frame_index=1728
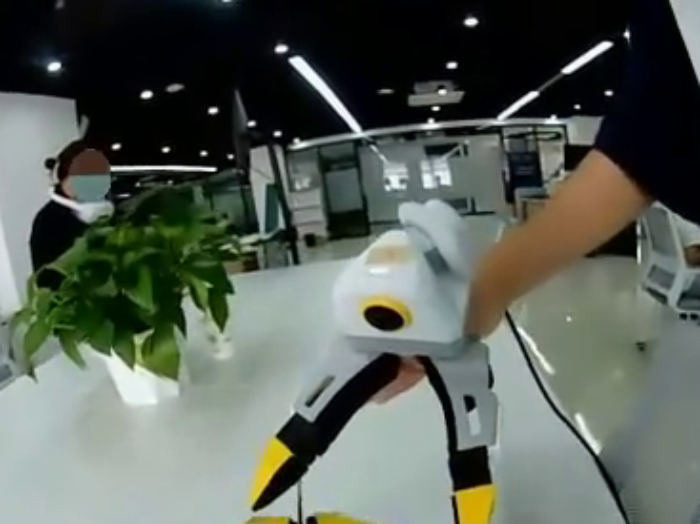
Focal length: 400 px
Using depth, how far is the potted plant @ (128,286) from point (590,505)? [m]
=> The segment joining the potted plant @ (128,286) and point (590,505) has a length of 0.572 meters.
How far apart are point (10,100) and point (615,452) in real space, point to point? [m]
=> The real-world distance between point (10,100) and point (615,452) is approximately 3.795 meters.
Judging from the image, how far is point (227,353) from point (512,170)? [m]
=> Point (227,353) and point (512,170) sit about 5.843 meters from each other.
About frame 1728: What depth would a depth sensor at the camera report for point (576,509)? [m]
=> Along the camera's viewing axis, point (576,509) is 0.260 meters out.
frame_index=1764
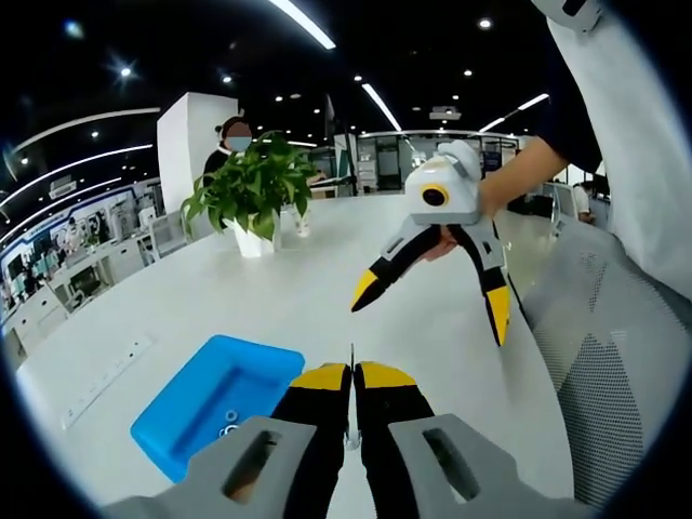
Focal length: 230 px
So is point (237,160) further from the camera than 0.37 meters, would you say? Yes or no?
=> Yes.
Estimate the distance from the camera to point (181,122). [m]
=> The camera sees point (181,122) at a depth of 2.028 meters.
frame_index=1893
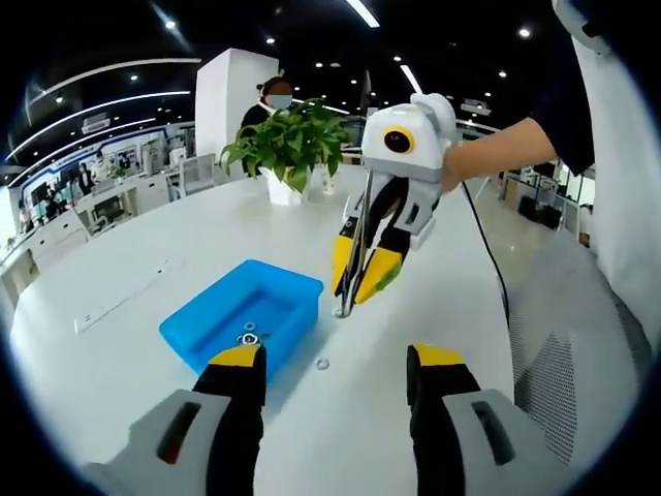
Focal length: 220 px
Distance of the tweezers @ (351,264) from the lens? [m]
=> The depth of the tweezers @ (351,264) is 0.170 meters.
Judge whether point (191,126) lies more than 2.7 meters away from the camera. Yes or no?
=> Yes.
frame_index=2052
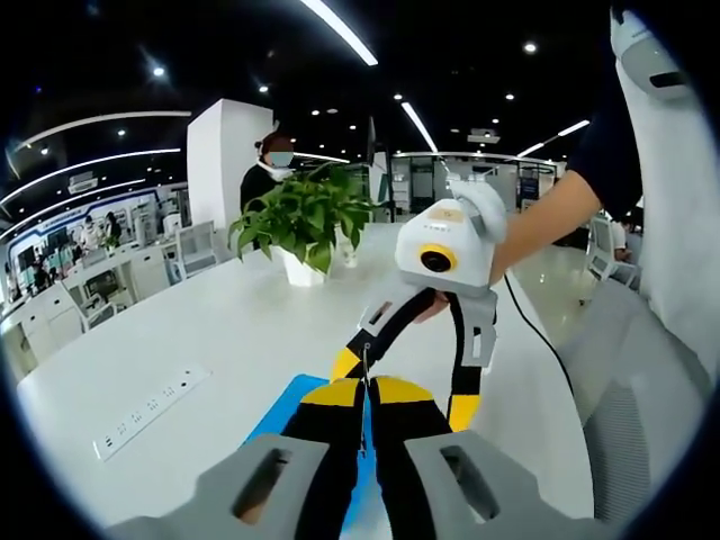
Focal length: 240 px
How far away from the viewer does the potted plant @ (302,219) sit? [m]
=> Along the camera's viewing axis, the potted plant @ (302,219) is 0.539 meters out.
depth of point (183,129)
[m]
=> The z-distance from the camera to point (183,129) is 2.655 meters.
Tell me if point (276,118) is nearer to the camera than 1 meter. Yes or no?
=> No.
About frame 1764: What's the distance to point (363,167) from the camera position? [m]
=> As far as I can tell, point (363,167) is 5.225 meters from the camera.
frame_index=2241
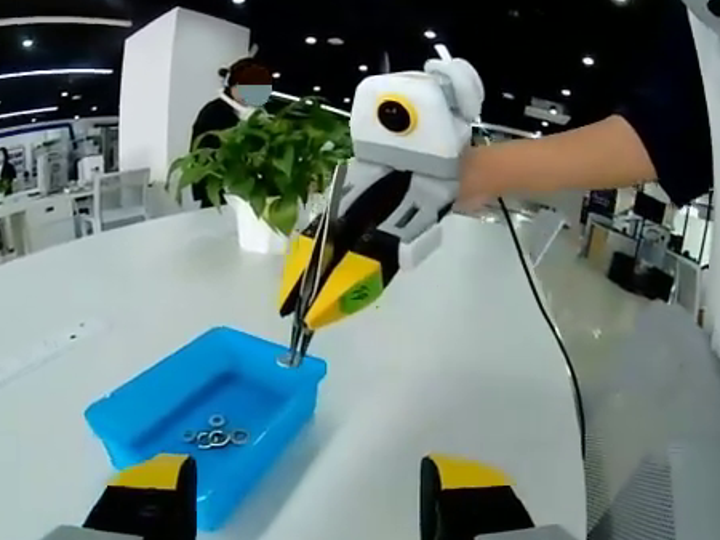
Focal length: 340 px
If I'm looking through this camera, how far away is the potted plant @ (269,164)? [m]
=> The potted plant @ (269,164) has a depth from the camera of 0.586 meters.
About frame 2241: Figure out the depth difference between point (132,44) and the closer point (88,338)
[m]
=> The front-to-back separation from point (88,338) back to point (132,44) is 2.120 meters.
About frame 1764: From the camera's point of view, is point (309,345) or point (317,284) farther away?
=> Of the pair point (317,284) and point (309,345), the one farther out is point (317,284).
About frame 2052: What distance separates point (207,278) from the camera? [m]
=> The depth of point (207,278) is 0.791 meters.
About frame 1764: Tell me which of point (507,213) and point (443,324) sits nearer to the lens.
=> Measured from the camera, the closer of point (507,213) and point (443,324) is point (443,324).
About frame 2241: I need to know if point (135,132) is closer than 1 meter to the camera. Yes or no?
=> No.
